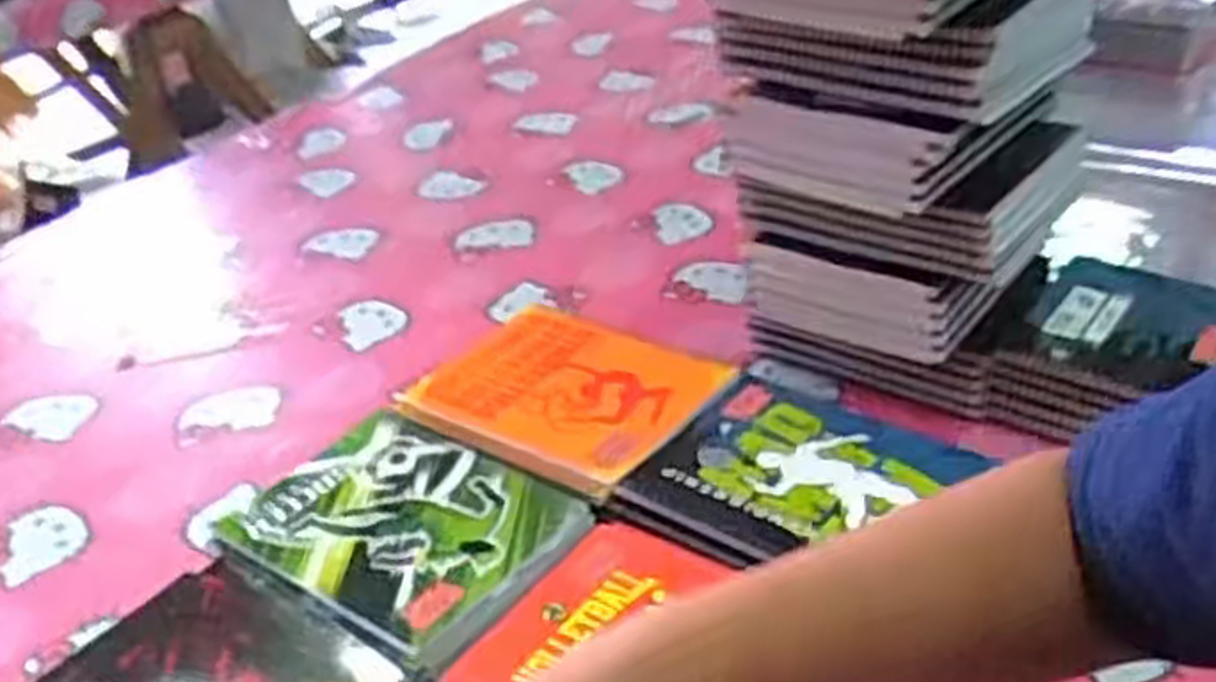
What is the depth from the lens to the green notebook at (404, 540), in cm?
75.6
